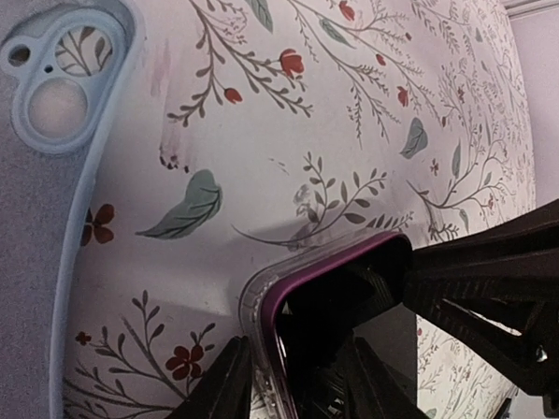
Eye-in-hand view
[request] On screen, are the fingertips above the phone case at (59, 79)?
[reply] no
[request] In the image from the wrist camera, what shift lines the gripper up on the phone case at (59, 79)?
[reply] 6.1 cm left, then 8.6 cm up
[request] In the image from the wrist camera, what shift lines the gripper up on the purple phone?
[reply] 0.9 cm left, then 2.1 cm up
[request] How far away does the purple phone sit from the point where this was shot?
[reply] 9.0 cm
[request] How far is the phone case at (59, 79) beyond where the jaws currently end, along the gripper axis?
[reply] 0.6 cm
